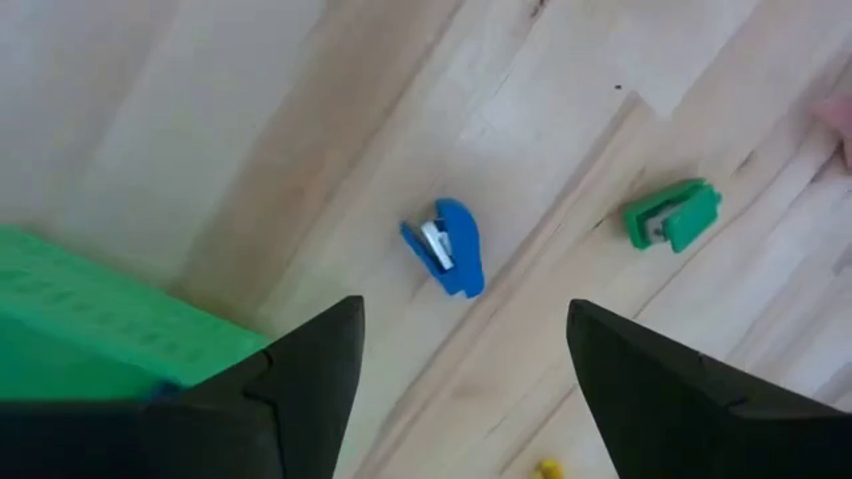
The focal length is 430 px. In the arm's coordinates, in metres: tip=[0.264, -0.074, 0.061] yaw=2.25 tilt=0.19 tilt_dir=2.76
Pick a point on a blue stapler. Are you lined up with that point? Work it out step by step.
Blue stapler: pixel (445, 244)
Spot straight below the gripper: (428, 249)
Gap right in the picture ≈ 0.007 m
Gap up in the picture ≈ 0.002 m
Picture right, in the arm's axes = (cos(yaw), sin(yaw)) = (cos(2.25), sin(2.25)) = (-0.628, 0.778)
Picture up, in the arm's axes = (-sin(yaw), cos(yaw)) = (-0.778, -0.628)
Move = gap right × picture right + gap up × picture up = 0.007 × (-0.628, 0.778) + 0.002 × (-0.778, -0.628) = (-0.006, 0.004) m
New position = tip + move = (0.264, -0.074) + (-0.006, 0.004) = (0.258, -0.070) m
Length of the move = √((-0.006)² + 0.004²) = 0.007 m
Lined up (within 0.02 m)? 0.007 < 0.02, so yes
